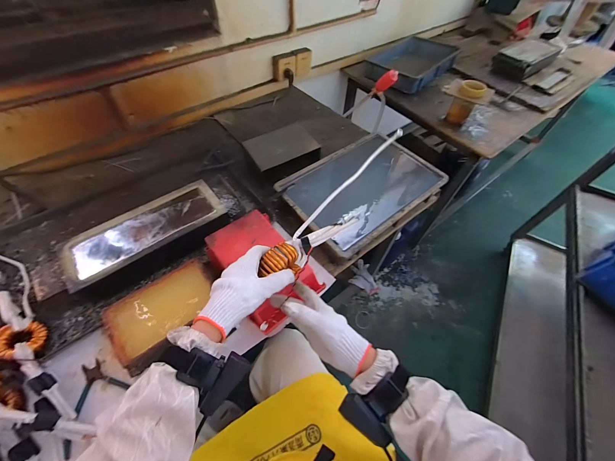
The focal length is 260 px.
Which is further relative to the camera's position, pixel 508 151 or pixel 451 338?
pixel 508 151

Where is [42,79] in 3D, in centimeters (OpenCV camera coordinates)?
(-71.9, -40.9, 71.7)

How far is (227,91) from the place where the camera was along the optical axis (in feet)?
3.420

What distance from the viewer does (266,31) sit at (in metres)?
0.989

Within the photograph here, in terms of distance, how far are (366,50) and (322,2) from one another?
406 mm

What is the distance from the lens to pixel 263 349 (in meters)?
0.601

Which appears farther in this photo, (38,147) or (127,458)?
(38,147)

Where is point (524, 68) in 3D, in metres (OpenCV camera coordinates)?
(1.038, -0.775, 1.263)

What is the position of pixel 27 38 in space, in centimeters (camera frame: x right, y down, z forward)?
(-69.3, -47.6, 65.4)

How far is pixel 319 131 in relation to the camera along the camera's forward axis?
3.323 feet

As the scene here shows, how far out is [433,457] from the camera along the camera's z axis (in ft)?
1.019

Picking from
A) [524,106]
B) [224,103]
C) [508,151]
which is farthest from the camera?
[508,151]

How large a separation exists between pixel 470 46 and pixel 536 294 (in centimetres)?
145.3

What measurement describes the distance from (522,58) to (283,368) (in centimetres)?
173.9

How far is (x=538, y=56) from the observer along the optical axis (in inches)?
49.46

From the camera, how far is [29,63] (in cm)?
68.4

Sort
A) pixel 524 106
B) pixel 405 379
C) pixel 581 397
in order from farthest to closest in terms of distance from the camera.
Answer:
pixel 524 106, pixel 581 397, pixel 405 379

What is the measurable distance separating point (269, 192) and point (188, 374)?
579 mm

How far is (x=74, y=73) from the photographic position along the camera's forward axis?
74.8 centimetres

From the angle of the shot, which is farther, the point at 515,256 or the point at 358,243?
the point at 515,256

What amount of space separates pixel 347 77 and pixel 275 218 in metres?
1.060

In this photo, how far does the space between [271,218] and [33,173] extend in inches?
29.13

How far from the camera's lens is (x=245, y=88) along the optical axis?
42.96 inches
